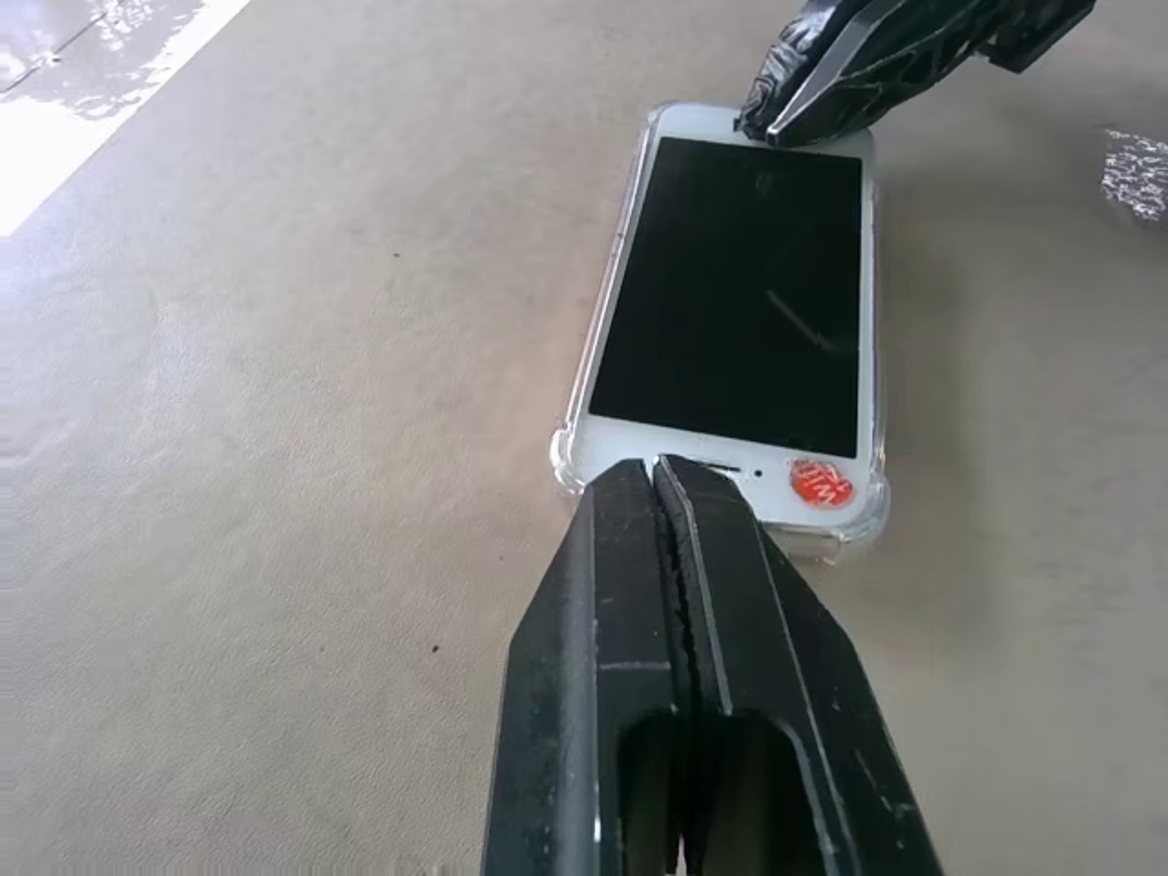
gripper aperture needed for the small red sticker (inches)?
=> 0.5 inches.
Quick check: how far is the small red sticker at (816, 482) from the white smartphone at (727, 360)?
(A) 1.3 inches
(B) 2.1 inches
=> (A) 1.3 inches
